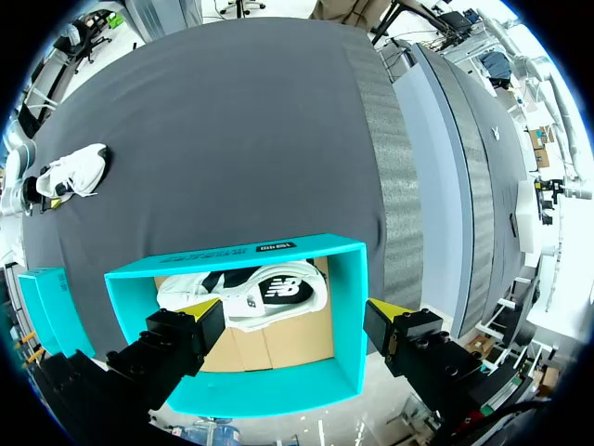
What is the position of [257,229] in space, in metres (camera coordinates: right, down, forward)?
(-0.067, 0.004, 0.345)

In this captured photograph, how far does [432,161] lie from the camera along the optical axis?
2.017ft

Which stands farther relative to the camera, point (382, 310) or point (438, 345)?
point (382, 310)

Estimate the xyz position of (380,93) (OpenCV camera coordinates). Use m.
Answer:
(0.217, -0.343, 0.381)

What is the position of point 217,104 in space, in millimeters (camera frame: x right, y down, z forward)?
(-157, -250, 318)

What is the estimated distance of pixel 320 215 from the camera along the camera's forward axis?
0.364m

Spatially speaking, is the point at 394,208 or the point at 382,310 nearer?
the point at 382,310

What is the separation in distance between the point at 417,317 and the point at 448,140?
0.766m

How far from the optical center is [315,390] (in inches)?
11.14

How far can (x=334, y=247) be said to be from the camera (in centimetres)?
22.6

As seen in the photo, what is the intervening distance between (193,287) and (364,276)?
0.809ft

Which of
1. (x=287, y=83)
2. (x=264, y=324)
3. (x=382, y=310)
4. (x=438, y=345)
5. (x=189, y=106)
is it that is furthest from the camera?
(x=287, y=83)

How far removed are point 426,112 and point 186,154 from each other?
851 millimetres

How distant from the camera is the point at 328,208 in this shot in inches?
14.40

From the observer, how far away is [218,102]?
31.8 cm

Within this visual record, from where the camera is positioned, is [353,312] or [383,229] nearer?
[353,312]

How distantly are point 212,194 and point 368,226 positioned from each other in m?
0.309

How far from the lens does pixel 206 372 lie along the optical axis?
0.331m

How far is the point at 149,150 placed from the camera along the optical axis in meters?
0.298

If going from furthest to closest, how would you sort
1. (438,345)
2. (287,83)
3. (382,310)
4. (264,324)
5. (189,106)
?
(287,83) → (189,106) → (264,324) → (382,310) → (438,345)

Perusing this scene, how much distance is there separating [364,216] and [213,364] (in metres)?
0.467

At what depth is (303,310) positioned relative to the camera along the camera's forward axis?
10.58 inches
